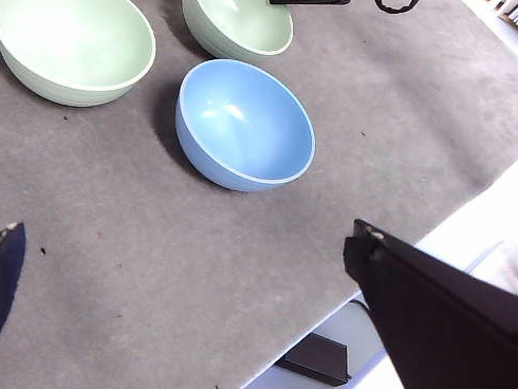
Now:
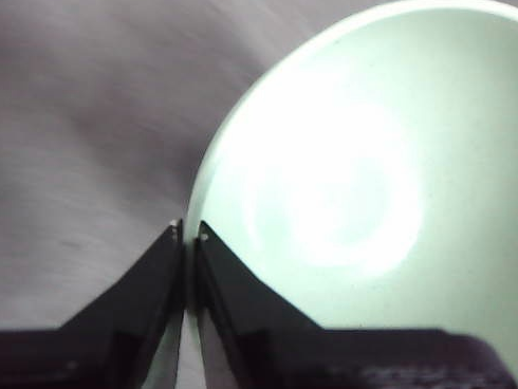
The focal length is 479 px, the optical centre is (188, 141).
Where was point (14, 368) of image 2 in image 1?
on the gripper
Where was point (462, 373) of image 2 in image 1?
on the gripper
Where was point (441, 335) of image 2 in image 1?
on the gripper
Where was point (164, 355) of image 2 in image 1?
on the gripper
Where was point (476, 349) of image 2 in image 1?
on the gripper
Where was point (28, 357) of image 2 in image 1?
on the gripper
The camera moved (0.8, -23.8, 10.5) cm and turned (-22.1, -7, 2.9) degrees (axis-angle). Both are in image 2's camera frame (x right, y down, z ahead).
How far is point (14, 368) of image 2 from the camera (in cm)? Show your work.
Same point in image 1: it moves with the camera, so can't triangulate
Depth by eye ≈ 5.2 cm
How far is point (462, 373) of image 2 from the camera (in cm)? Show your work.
Same point in image 1: it moves with the camera, so can't triangulate
Depth by eye ≈ 5.3 cm
